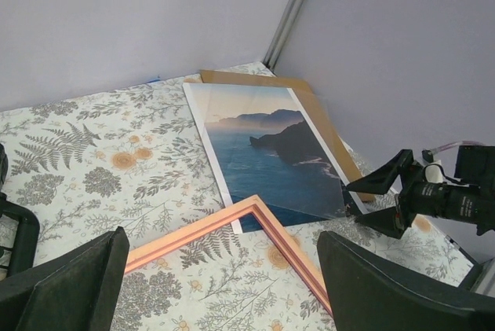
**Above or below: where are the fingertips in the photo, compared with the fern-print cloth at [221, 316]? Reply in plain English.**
In the photo, the fingertips are above the fern-print cloth at [221, 316].

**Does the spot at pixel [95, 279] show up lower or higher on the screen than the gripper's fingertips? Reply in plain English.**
In the picture, the spot at pixel [95, 279] appears lower than the gripper's fingertips.

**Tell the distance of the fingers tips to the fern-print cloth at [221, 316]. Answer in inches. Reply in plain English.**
Distance is 14.2 in.

